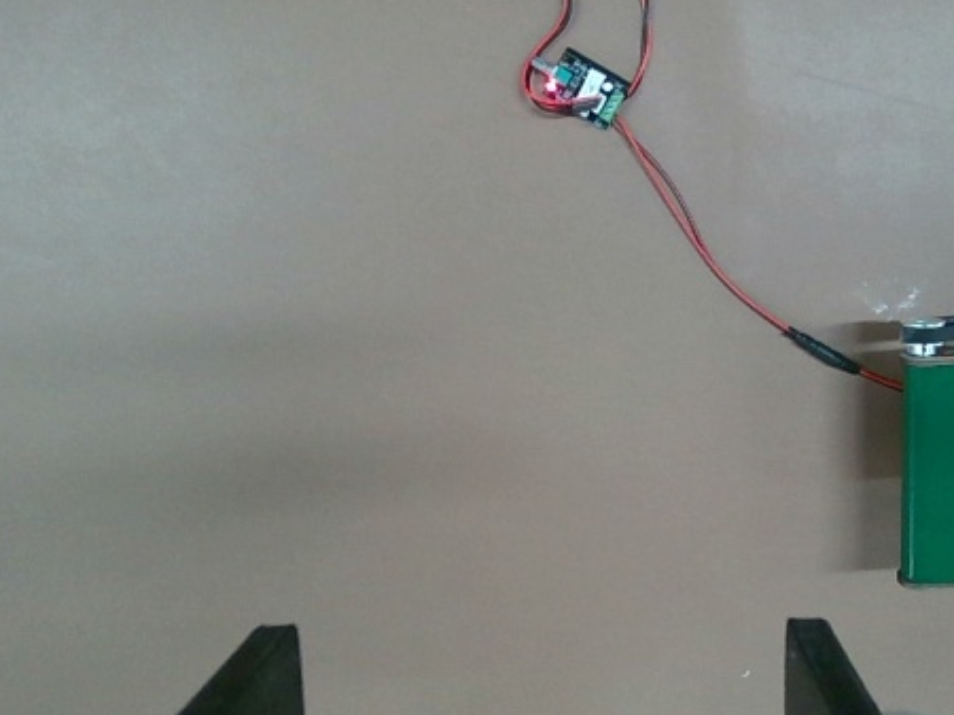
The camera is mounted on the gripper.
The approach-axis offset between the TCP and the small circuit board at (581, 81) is 39.7 centimetres.
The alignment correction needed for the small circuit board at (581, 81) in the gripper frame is 0.3 centimetres left and 19.2 centimetres up.
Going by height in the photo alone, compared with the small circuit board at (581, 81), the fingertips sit lower.
